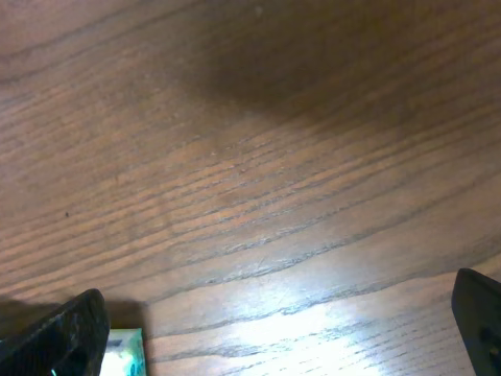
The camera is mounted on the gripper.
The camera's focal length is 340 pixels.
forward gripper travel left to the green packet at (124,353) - 2.1 inches
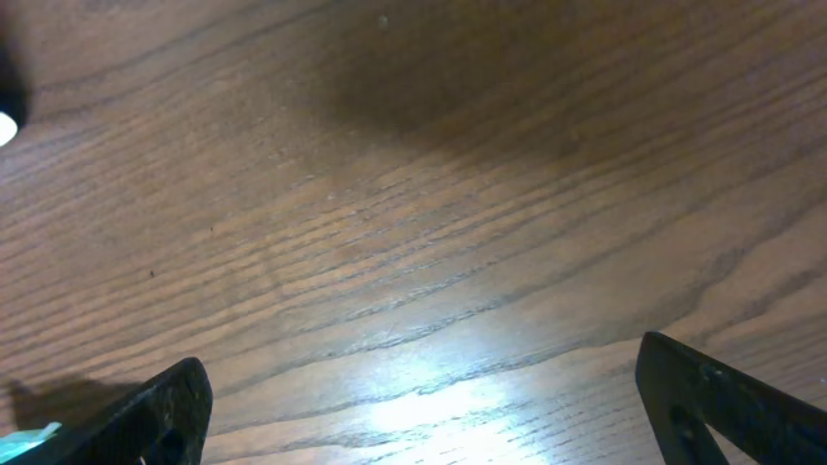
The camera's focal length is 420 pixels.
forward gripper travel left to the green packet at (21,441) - 2.4 inches
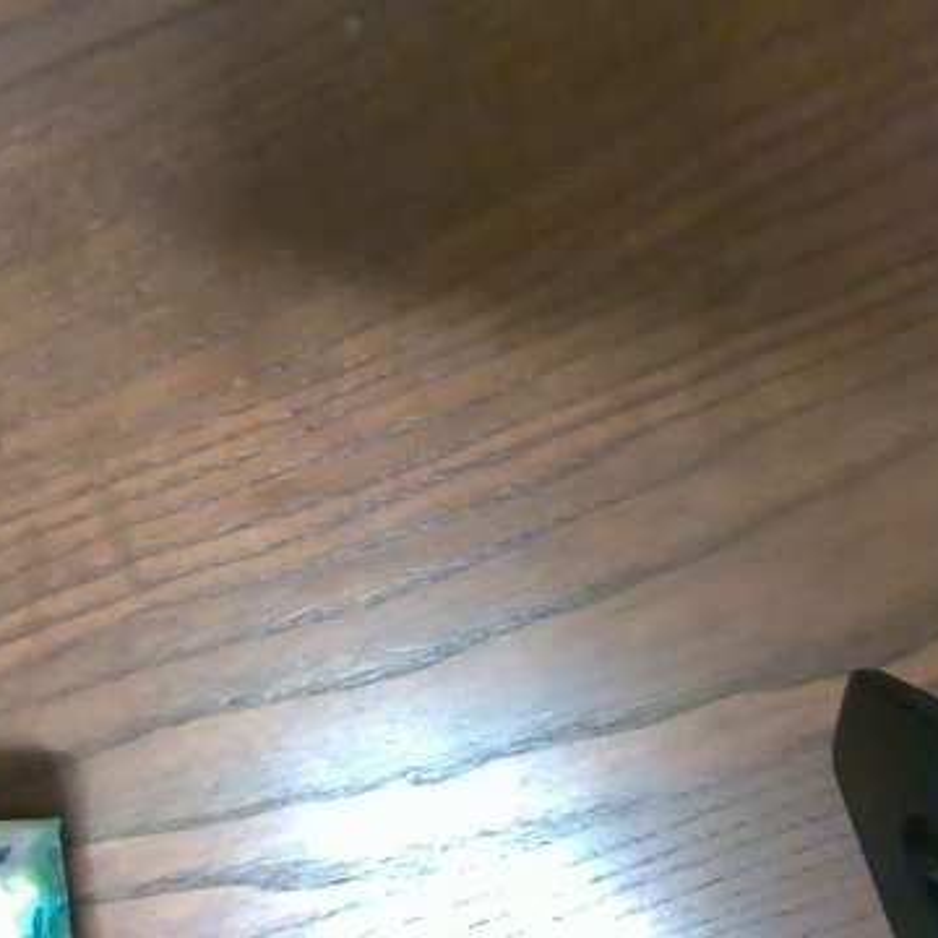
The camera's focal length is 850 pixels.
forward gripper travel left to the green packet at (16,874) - 2.1 inches
